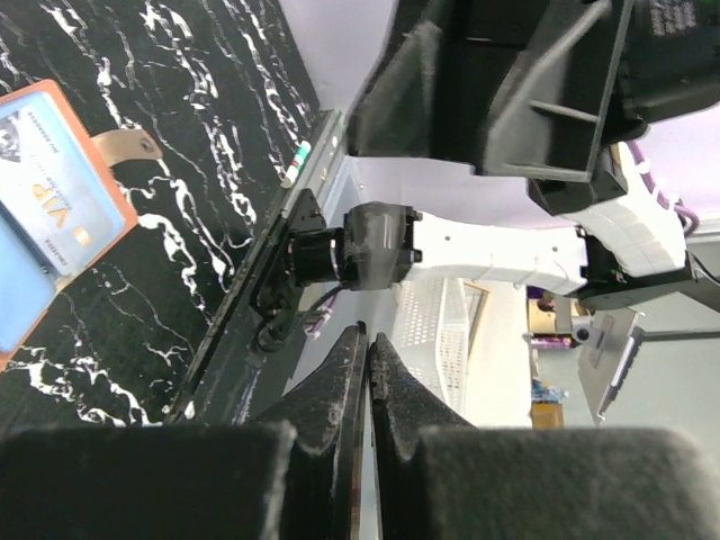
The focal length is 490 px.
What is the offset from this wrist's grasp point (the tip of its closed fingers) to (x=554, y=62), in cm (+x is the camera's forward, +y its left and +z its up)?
(1.4, -6.5, 9.0)

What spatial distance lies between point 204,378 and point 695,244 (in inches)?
30.78

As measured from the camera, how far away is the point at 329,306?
65.2 cm

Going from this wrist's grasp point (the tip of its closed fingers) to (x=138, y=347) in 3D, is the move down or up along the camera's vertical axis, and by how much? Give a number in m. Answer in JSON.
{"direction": "down", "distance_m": 0.037}

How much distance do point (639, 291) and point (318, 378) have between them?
1.615 feet

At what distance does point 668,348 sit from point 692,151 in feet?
10.880

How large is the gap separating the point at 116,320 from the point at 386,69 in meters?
0.267

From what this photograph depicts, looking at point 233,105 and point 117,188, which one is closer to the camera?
point 117,188

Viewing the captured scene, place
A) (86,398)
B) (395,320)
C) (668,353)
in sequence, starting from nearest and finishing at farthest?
(86,398) → (395,320) → (668,353)

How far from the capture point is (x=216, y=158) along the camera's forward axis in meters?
0.458

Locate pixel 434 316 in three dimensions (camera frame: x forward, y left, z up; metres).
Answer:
(0.835, -0.129, -0.080)

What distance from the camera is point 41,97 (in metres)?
0.287

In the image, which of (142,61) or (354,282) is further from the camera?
(354,282)

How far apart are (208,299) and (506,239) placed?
30.9 cm

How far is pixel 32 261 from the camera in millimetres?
268

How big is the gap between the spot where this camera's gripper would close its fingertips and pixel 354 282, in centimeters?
37.7

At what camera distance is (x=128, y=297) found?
349 mm

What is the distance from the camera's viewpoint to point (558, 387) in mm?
2732

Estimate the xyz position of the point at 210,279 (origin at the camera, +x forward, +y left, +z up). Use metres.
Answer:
(0.435, 0.132, -0.009)

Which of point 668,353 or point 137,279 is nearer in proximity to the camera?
point 137,279

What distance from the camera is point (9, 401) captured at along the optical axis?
26.6 centimetres

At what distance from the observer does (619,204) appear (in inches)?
14.79

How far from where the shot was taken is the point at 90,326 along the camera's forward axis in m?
0.318

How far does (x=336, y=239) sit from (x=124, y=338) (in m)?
0.254

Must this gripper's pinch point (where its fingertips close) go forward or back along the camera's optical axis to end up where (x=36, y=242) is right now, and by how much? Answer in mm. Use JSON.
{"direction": "forward", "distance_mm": 122}

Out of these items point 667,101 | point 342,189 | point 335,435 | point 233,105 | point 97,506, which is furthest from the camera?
point 342,189

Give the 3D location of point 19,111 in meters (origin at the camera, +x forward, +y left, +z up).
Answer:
(0.272, 0.188, 0.087)
